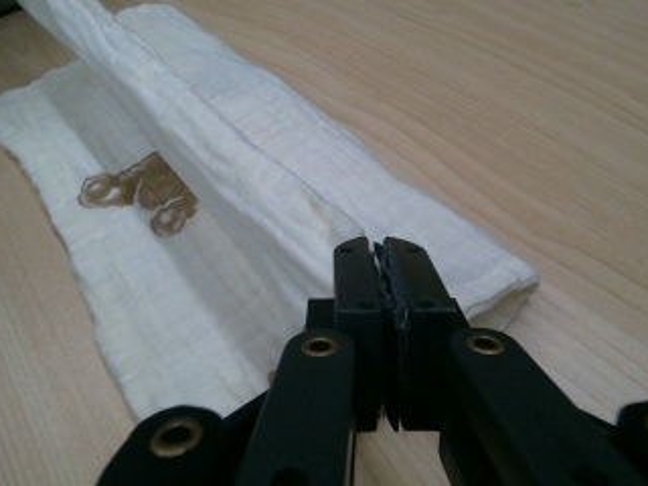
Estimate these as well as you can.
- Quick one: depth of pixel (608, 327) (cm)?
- 16.0 cm
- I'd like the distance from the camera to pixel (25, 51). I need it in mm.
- 316 mm
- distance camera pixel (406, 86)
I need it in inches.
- 9.9 in
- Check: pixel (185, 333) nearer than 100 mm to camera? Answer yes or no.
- no
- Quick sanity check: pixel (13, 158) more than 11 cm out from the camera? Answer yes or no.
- yes
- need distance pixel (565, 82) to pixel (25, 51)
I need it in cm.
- 35.8 cm
